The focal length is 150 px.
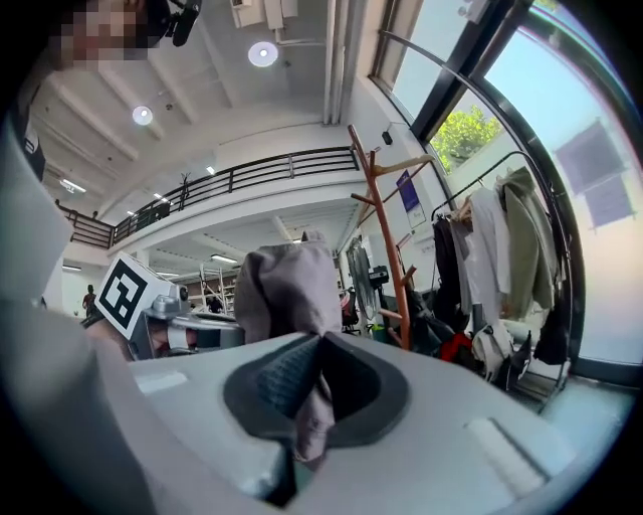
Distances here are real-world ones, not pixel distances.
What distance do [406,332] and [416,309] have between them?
0.079 meters

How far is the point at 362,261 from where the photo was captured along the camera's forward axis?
1.314 m

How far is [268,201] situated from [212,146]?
2.724 m

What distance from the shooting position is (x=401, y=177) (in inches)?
64.86

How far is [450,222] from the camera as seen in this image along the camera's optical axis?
0.874m

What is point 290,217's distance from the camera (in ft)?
10.667

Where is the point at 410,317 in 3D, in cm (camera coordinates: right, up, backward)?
(27.7, -18.8, -42.2)

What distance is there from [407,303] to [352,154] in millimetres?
3260

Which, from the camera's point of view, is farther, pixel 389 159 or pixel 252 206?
pixel 252 206

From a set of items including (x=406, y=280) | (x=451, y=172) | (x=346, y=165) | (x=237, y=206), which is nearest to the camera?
(x=406, y=280)

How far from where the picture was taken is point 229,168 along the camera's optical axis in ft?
8.594

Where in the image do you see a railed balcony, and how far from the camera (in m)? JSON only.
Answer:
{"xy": [231, 180], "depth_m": 2.576}

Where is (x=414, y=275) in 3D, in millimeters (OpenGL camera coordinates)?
(1192, -224, -1788)

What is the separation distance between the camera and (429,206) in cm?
130.5

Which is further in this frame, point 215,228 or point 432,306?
point 215,228

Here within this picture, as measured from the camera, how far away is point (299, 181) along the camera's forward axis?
7.555 feet

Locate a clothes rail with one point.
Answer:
[480,181]

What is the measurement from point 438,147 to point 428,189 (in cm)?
61.1

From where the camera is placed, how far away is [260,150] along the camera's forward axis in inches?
110.83
